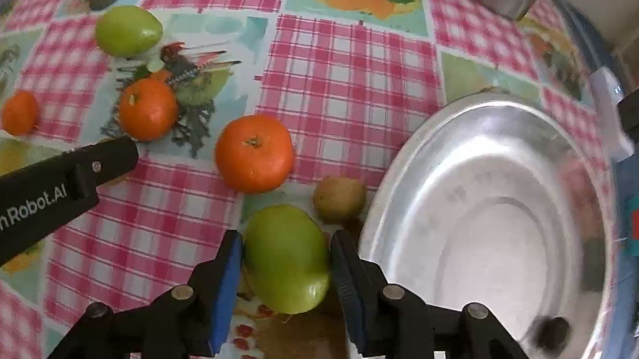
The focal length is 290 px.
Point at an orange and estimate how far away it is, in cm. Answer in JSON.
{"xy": [255, 154], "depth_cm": 12.8}
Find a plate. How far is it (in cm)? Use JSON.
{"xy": [485, 209], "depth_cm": 15.2}
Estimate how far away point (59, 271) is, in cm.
13.6
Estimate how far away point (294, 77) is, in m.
0.175
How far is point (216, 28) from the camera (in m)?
0.189
